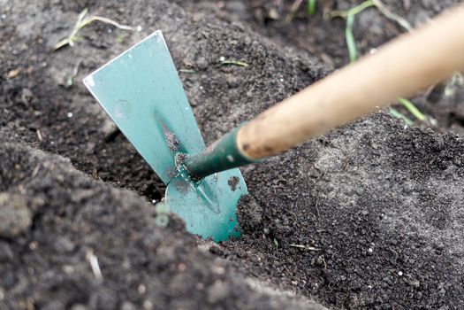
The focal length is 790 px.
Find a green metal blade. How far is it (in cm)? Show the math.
Position in the image: (167, 134)
Edge pixels: (121, 54), (227, 238)
Size in the image = √((227 − 121)² + (238 − 54)²) = 212 px
True size ≈ 19.3 cm
Depth = focal length × true size / size in the image = 790 × 19.3 / 212 = 71.9 cm
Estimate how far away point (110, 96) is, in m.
0.69
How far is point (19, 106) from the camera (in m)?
0.81
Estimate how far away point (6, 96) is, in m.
0.81
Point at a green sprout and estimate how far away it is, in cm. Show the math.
Position in the image: (87, 22)
Edge pixels: (53, 46), (140, 27)
Size in the image = √((140 − 53)² + (46 − 27)²) = 89 px
True size ≈ 9.6 cm
Depth = focal length × true size / size in the image = 790 × 9.6 / 89 = 85.2 cm
